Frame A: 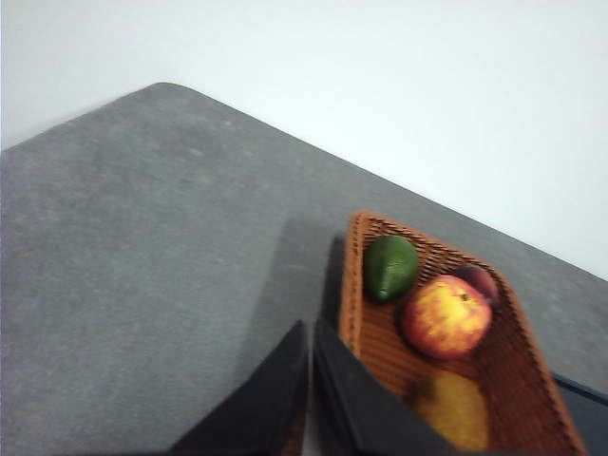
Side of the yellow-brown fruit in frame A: right.
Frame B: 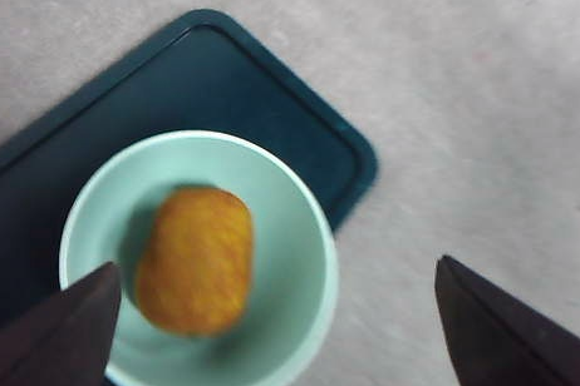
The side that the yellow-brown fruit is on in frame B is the left.
